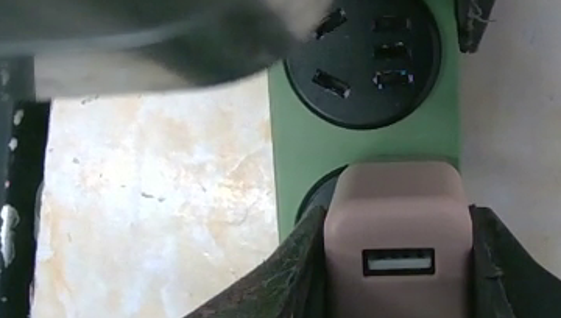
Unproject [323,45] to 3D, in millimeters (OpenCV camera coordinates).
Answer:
(10, -26, 155)

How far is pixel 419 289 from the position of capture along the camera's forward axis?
11.4cm

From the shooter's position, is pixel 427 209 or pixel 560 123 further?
pixel 560 123

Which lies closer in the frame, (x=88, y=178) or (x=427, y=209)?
(x=427, y=209)

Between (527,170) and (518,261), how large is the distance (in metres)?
0.088

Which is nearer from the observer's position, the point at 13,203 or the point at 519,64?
the point at 519,64

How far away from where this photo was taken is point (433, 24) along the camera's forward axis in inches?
5.87

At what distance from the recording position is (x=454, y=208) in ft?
0.370

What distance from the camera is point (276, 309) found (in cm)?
8.9

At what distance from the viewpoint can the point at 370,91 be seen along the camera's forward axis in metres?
0.154

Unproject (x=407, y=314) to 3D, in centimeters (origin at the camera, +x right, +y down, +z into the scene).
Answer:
(2.2, 2.7, 11.5)

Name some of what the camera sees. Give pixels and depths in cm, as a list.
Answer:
- pink plug [398, 275]: 11.5 cm

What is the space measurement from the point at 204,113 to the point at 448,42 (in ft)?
0.254

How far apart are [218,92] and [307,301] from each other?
0.114 m

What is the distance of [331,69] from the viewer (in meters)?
0.156

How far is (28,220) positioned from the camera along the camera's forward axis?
0.219 metres

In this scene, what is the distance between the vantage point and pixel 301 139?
0.162m

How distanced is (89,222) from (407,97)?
10.9cm
